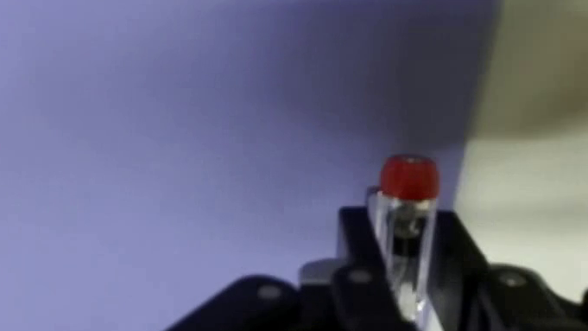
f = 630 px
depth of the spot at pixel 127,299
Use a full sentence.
The spot at pixel 127,299 has a depth from the camera of 9.4 inches.
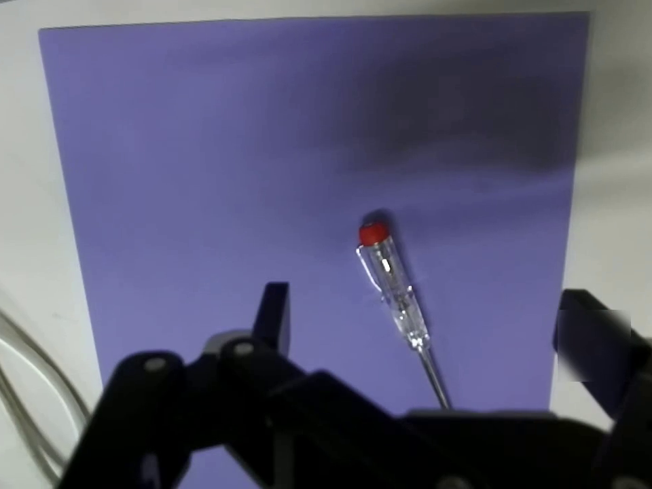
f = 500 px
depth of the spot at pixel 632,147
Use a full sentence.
The spot at pixel 632,147 has a depth from the camera of 9.7 inches.
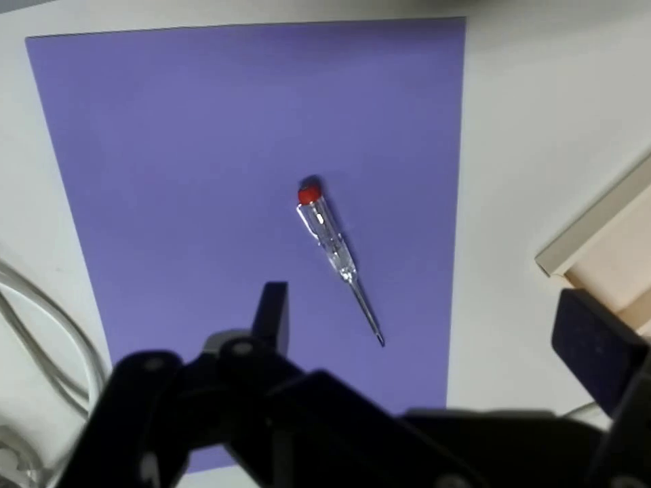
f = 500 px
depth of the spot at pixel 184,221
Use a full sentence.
The spot at pixel 184,221 has a depth from the camera of 13.4 inches.
